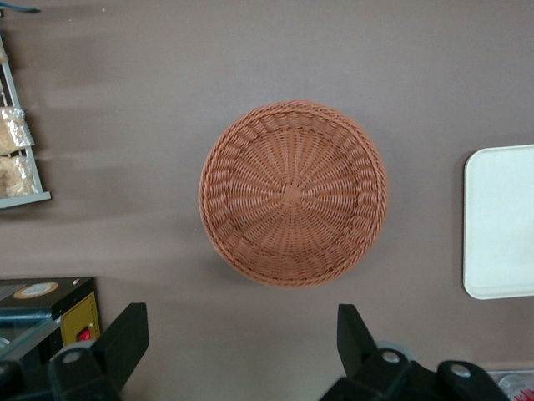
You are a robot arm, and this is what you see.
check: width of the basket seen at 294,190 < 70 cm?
yes
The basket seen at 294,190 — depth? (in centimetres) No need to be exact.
54 cm
